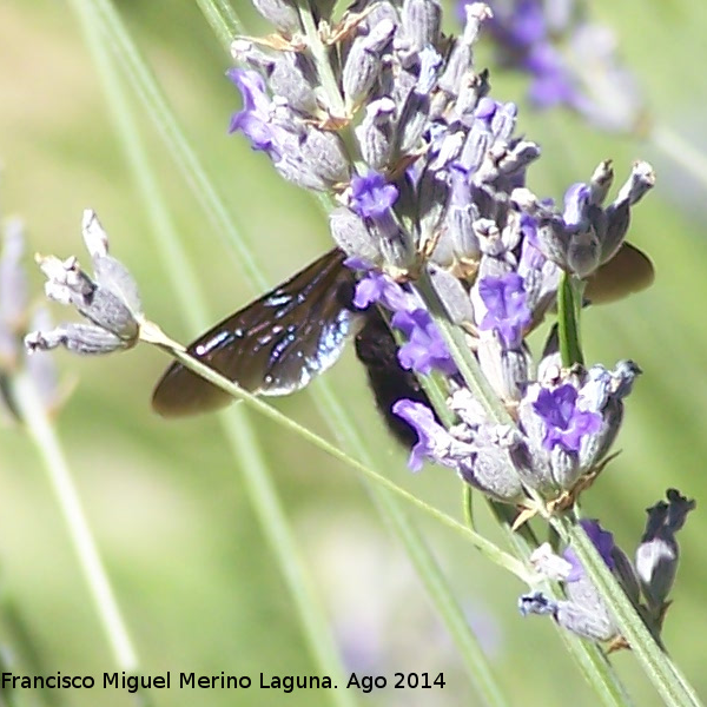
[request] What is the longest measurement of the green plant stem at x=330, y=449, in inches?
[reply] 1.4 inches
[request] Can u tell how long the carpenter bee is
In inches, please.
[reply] 1.9 inches
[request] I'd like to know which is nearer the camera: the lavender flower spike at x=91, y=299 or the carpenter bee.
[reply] the lavender flower spike
